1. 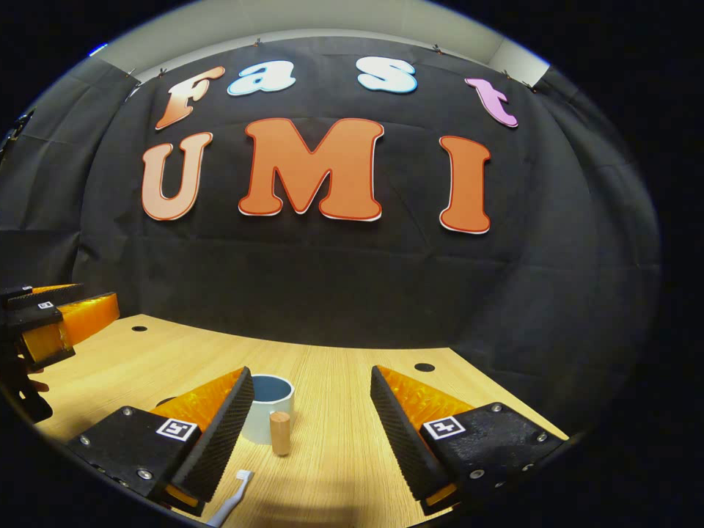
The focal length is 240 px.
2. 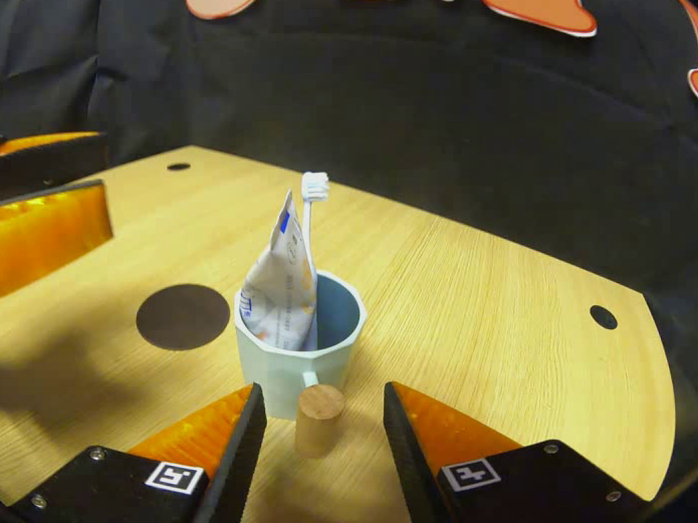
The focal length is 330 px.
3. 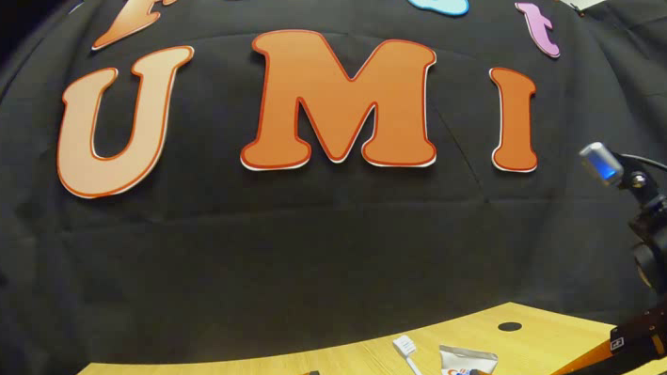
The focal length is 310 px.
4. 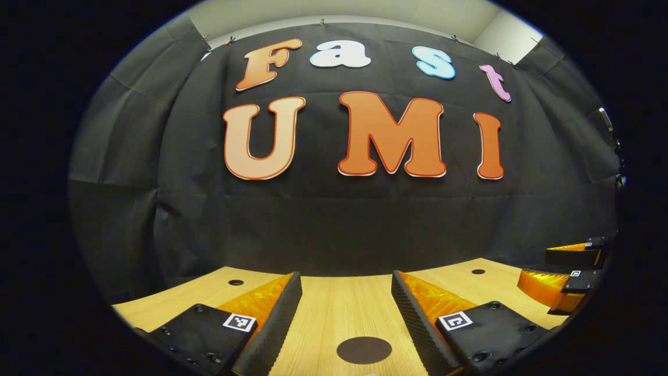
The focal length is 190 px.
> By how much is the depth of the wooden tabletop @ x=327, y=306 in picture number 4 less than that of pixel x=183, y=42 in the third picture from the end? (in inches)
6.4 inches.
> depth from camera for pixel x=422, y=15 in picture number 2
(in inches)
14.7 inches.
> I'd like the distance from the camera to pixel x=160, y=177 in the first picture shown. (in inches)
22.5 inches.
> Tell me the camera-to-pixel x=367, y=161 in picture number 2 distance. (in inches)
21.6 inches.
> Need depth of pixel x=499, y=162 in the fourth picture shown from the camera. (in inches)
20.1 inches.
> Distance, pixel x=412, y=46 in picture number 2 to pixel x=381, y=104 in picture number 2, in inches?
5.3 inches.
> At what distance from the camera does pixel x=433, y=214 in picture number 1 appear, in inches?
27.8 inches.
